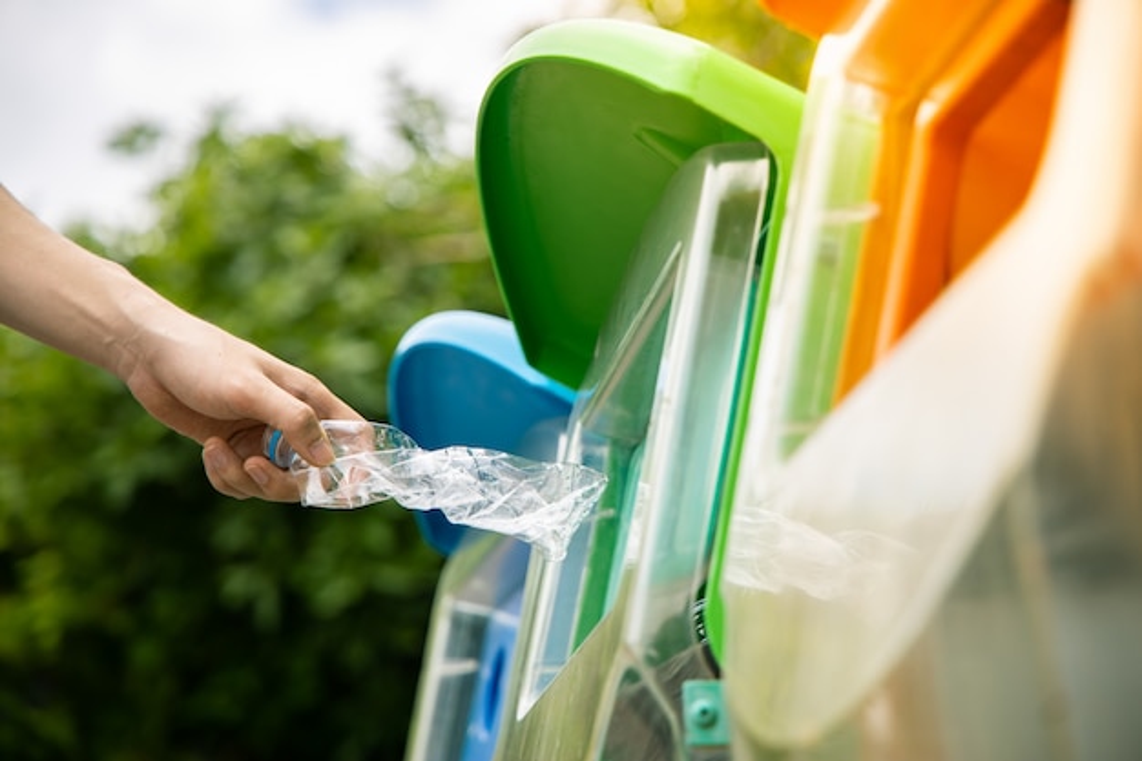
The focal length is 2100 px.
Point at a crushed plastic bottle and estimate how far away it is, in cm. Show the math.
Pixel: (446, 482)
Opposite edges: (263, 446), (591, 508)
Span in pixels = sqrt((591 - 263)**2 + (508 - 446)**2) = 334 px
Real span ~ 21.0 cm
Distance = focal length * real span / span in pixels = 2100 * 21.0 / 334 = 132.0 cm
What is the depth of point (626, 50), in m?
1.227
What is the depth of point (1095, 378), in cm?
85.7
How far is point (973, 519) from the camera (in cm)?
86.2
